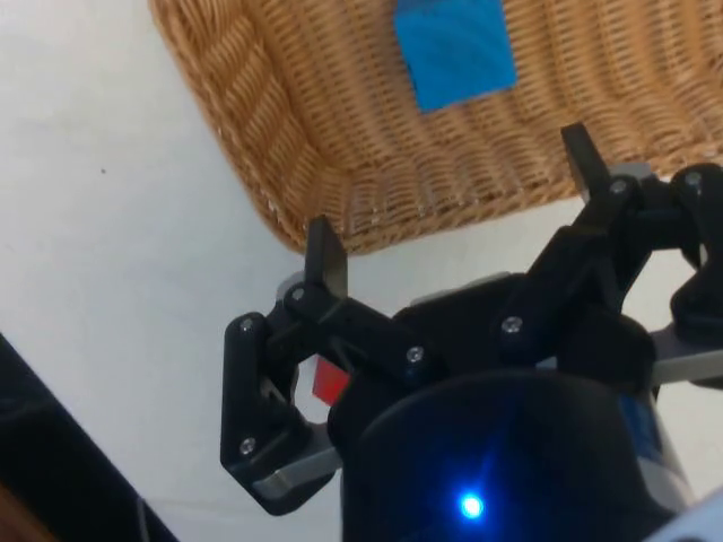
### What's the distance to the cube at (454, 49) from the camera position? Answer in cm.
Around 31.7 cm.

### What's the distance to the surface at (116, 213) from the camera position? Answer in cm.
Around 48.4 cm.

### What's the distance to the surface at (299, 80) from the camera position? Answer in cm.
Around 39.4 cm.

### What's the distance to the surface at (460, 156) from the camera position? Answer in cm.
Around 40.0 cm.

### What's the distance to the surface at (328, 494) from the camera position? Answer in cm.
Around 68.2 cm.

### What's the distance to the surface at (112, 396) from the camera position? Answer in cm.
Around 61.3 cm.

